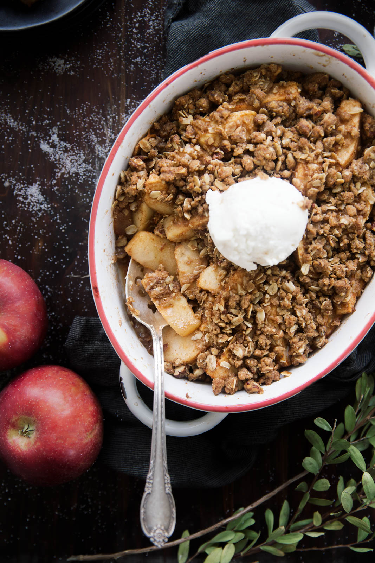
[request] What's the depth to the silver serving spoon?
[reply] 411mm
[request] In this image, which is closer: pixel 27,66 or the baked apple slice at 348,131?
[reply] The baked apple slice at 348,131
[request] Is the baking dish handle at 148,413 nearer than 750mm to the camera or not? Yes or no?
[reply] Yes
